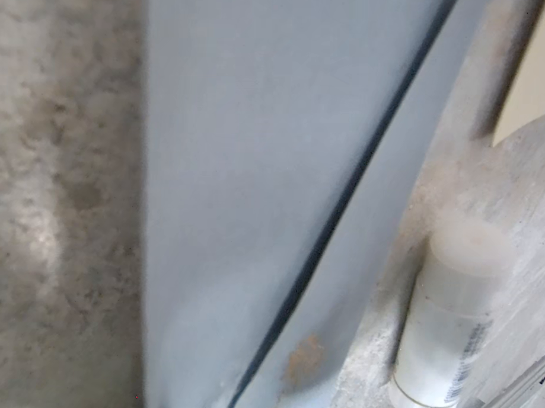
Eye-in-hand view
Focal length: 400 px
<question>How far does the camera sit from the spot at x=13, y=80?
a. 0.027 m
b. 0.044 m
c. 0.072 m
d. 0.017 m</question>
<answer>b. 0.044 m</answer>
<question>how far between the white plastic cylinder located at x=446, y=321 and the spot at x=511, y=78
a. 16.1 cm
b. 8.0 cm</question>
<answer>b. 8.0 cm</answer>
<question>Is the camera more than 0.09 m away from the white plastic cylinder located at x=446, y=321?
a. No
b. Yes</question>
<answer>b. Yes</answer>
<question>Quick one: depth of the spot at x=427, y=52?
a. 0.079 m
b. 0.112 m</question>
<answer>b. 0.112 m</answer>
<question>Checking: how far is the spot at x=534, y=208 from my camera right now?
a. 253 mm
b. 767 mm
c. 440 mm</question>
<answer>a. 253 mm</answer>
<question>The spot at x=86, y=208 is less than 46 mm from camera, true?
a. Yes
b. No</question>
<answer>b. No</answer>
